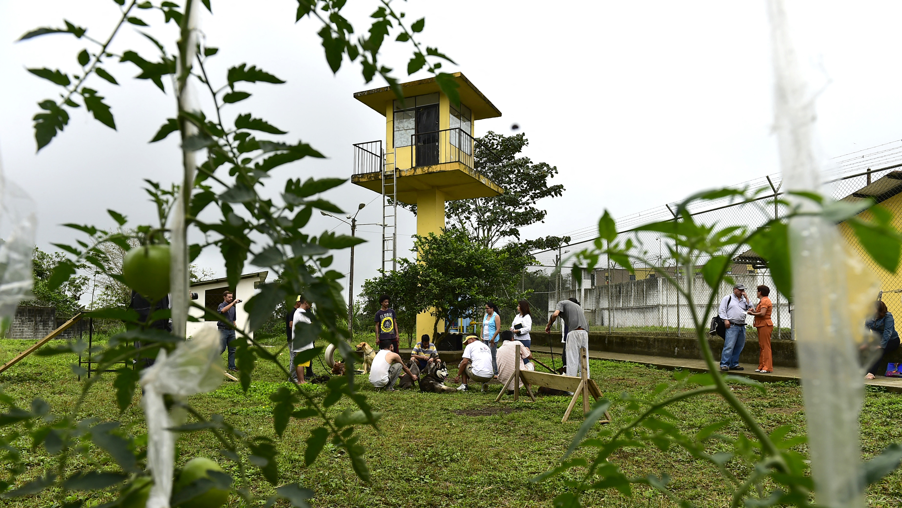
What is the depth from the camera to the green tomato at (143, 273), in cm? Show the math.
Edges: (153, 245), (153, 301)
True size parallel to the image plane: about 7.3 cm
Apparent size = 301 - 245 = 56 px
Focal length: about 550 px
Depth = focal length * true size / apparent size = 550 * 7.3 / 56 = 71.7 cm
